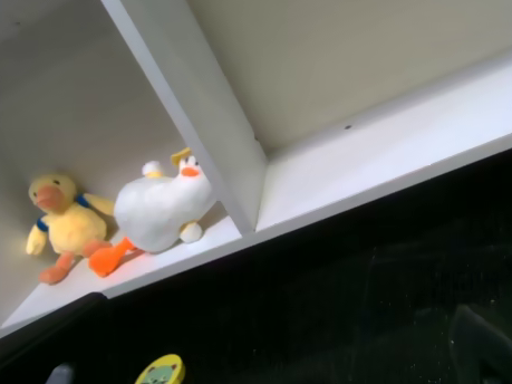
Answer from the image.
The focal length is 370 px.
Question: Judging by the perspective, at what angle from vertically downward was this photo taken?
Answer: around 68°

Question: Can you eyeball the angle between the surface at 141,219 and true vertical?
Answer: around 12°

